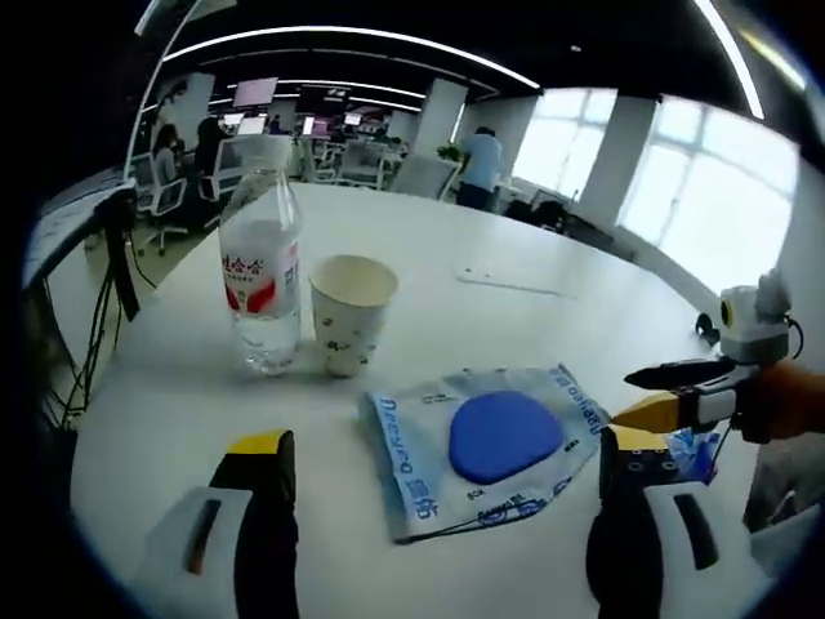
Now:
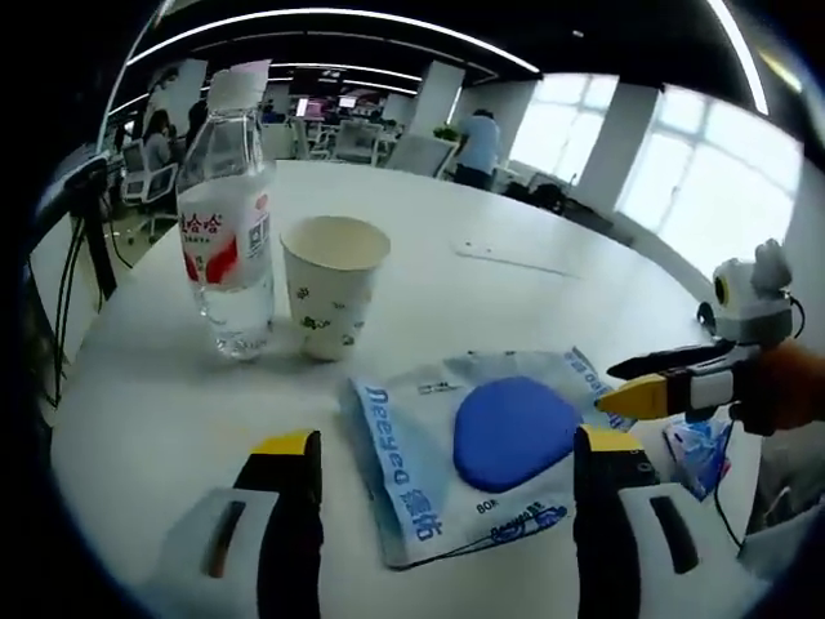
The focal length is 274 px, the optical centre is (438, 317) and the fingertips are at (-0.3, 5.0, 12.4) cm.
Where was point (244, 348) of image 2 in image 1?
[273, 365]
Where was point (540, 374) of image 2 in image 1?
[528, 388]
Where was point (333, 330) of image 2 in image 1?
[351, 352]
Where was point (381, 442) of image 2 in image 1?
[391, 441]
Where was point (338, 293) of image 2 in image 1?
[356, 323]
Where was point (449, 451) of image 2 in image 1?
[445, 450]
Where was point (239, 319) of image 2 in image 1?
[272, 342]
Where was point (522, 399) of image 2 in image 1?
[510, 408]
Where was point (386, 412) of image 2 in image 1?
[394, 417]
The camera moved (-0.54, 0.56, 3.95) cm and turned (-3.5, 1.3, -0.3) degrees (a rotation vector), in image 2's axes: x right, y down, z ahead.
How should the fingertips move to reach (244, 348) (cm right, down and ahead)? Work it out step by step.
Match in image 1: (273, 365)
Lens distortion: too large to triangulate
Depth ≈ 15.0 cm
Right of the camera ≈ -13.1 cm
Down from the camera ≈ 2.1 cm
Offset = (right, down, depth) − fingertips = (-13.1, 2.1, 15.0) − (-0.3, 5.0, 12.4) = (-12.8, -2.9, 2.6) cm
Is that point where the fingertips would close? no
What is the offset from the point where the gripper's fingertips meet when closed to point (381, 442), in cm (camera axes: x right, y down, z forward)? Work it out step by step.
Match in image 1: (391, 441)
Lens distortion: small
Corrected for the turn = (391, 441) rotated by (3.5, -1.3, 0.3) degrees = (385, 422)
Parallax in y = 422 − 442 = -20 px
Pixels from centre = 422 − 317 = 105 px
Depth = (focal length × move down − pixels from centre × move ahead) ÷ parallax = (274 × 0.56 − 105 × 3.95) ÷ (-20) = (153.44 − 414.75) ÷ (-20) = -261.31 ÷ (-20) = 13.1 cm
Right of the camera ≈ -3.0 cm
Down from the camera ≈ 6.6 cm
Offset = (right, down, depth) − fingertips = (-3.0, 6.6, 13.1) − (-0.3, 5.0, 12.4) = (-2.7, 1.6, 0.7) cm
Is that point where the fingertips would close? maybe
